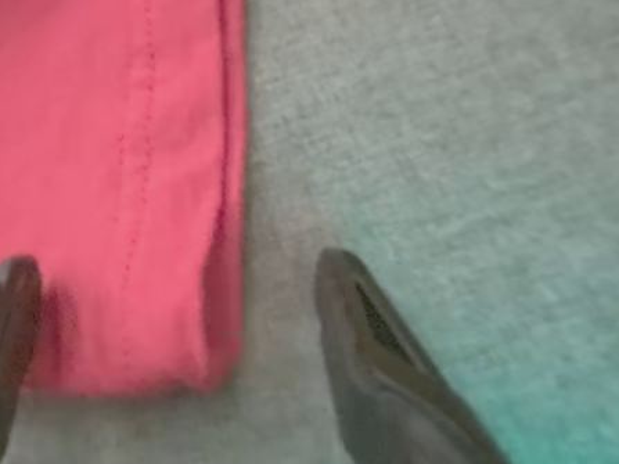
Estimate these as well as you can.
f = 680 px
Of pixel (607, 6) and pixel (159, 449), which is a longer way from the camera?

pixel (607, 6)

how far away is pixel (472, 394) from the camera in this shot
(Unit: mm) Roughly is fine. Digits only.

92

Give me the depth of pixel (35, 255). (Unit: mm) Roughly is fine. Digits only.

103

Camera distance of pixel (439, 14), in mm? Roughly is fine. Digits only.

118

Find the distance between pixel (492, 190) and the camera. (Unit: mm) Roughly is fine. Digits only.

103

